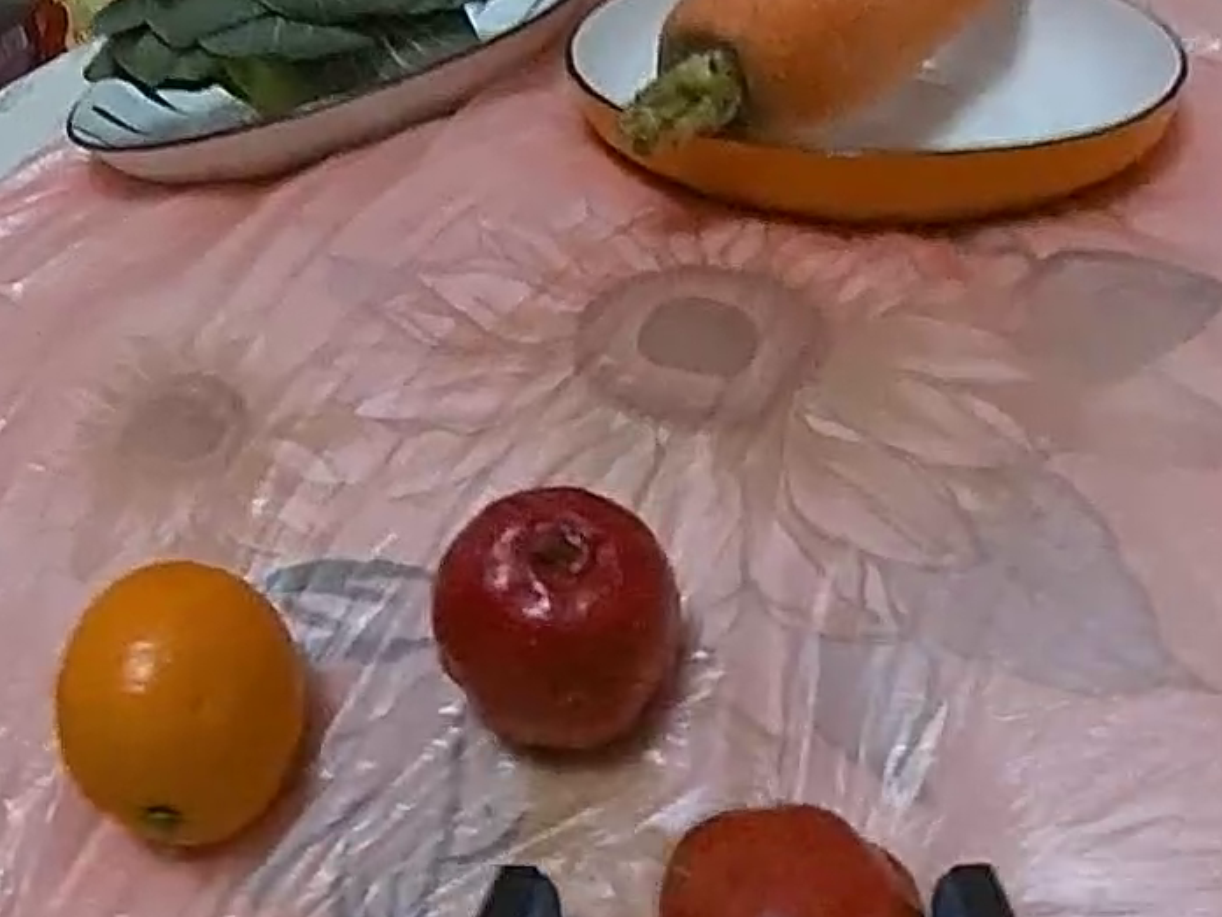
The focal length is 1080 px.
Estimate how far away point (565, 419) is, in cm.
19.0
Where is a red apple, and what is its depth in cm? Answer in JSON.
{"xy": [556, 602], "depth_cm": 13.3}
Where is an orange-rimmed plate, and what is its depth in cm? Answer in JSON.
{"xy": [1061, 88], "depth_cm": 25.5}
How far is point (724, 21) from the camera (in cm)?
21.6
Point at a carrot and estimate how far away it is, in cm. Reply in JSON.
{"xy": [798, 32], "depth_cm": 21.8}
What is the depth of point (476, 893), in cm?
13.7
